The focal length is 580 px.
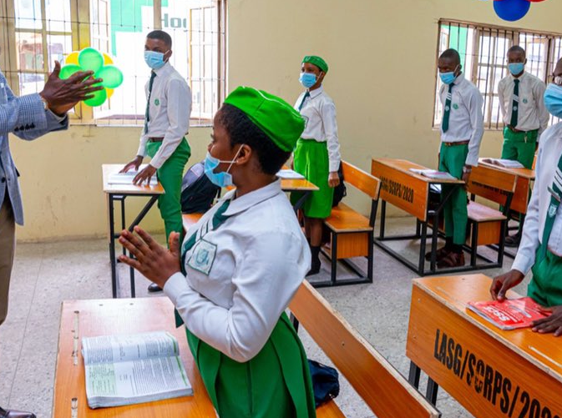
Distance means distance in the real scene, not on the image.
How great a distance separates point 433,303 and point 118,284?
8.66ft

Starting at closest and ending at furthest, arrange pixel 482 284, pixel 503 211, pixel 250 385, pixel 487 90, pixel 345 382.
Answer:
pixel 250 385 → pixel 482 284 → pixel 345 382 → pixel 503 211 → pixel 487 90

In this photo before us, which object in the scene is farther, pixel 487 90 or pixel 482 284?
pixel 487 90

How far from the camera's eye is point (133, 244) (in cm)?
128

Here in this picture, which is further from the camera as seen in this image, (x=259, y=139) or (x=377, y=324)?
(x=377, y=324)

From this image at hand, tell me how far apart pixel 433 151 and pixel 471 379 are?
4892mm

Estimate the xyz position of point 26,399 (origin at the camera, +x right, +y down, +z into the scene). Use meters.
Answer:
(-1.17, 0.87, 2.61)

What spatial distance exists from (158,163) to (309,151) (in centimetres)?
131

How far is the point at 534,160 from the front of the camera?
6.13 m

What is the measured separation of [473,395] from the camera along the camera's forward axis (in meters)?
1.96

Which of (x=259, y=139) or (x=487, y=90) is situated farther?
(x=487, y=90)

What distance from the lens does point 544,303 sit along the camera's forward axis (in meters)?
2.10

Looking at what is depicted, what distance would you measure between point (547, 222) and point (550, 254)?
0.11 m

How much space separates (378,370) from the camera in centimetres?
141

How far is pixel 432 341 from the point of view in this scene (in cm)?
218

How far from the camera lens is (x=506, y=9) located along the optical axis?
5.01 m

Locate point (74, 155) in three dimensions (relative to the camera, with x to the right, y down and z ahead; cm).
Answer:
(-184, -47, 521)

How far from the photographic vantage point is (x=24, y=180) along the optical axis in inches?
201

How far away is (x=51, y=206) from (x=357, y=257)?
277 cm

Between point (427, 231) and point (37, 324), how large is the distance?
12.8 ft

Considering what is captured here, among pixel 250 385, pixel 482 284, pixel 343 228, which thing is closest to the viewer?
pixel 250 385

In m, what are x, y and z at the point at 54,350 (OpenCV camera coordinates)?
(-1.22, 0.77, 3.08)

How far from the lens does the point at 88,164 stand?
526 cm
